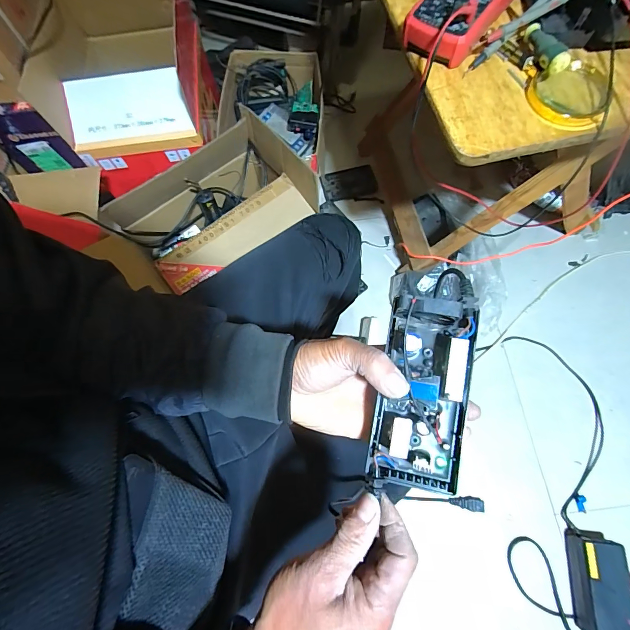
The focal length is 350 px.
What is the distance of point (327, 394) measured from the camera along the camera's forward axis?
31.2 cm

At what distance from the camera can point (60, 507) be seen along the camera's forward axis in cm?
19.7

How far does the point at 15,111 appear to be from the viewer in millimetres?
755

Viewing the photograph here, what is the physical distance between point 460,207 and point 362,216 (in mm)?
264

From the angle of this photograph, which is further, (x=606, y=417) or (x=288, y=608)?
(x=606, y=417)

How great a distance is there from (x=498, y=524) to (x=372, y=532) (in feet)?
2.20

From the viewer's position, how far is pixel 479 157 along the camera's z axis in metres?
0.40

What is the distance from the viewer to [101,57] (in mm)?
906

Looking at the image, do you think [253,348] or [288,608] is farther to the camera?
[253,348]

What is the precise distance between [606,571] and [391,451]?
704 mm

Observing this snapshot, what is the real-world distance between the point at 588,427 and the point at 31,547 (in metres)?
0.98

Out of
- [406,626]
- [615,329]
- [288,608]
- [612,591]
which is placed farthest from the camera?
[615,329]

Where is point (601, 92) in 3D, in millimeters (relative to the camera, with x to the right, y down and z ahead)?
(334, -260, 407)

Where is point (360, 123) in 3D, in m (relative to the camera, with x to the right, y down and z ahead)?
(0.150, -0.635, 1.154)

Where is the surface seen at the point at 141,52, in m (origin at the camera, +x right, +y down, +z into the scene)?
(-0.457, -0.692, 0.918)

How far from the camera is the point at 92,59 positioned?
90.4 cm

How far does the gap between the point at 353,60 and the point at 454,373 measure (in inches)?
52.33

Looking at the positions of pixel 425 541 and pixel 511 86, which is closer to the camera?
pixel 511 86

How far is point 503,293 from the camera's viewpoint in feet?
2.54

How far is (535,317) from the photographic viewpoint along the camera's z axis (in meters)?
0.88

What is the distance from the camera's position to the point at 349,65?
122.2 cm

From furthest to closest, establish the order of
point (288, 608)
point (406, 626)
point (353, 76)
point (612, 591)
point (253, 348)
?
point (353, 76), point (406, 626), point (612, 591), point (253, 348), point (288, 608)

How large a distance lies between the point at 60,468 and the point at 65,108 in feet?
2.71
